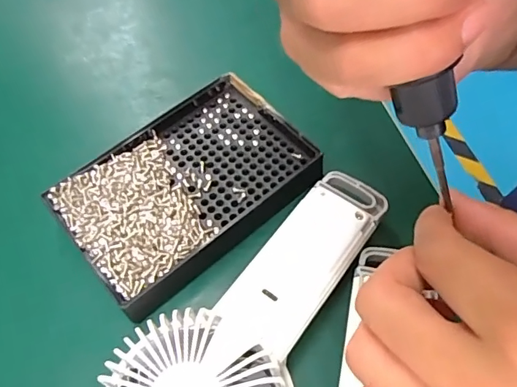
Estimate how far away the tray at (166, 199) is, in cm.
27.5
